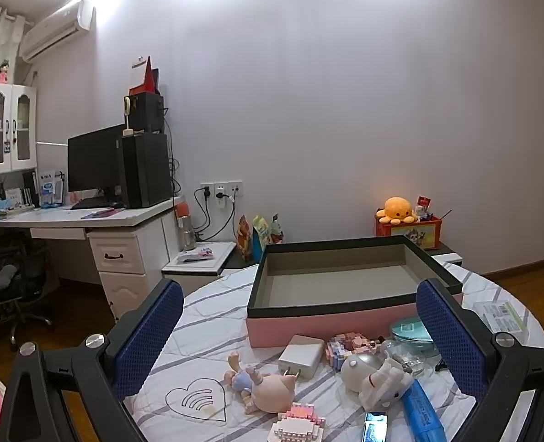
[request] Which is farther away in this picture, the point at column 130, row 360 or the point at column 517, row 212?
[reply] the point at column 517, row 212
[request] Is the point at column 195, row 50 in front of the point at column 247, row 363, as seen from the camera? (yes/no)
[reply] no
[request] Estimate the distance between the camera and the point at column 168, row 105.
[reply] 1.49 meters
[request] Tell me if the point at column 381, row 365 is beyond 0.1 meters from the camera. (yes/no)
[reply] yes
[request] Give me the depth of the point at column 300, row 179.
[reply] 1.50 meters
